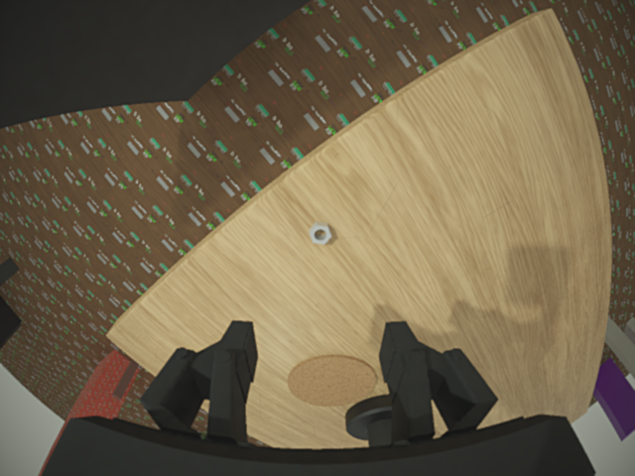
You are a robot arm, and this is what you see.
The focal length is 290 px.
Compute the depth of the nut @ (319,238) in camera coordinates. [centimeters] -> 19.5 centimeters.
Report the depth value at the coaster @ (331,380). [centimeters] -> 26.3 centimeters.
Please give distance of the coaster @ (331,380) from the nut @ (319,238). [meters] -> 0.156 meters.
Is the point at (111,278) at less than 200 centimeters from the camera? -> Yes.
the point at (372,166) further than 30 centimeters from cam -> No.
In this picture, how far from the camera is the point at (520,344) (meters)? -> 0.259 meters.
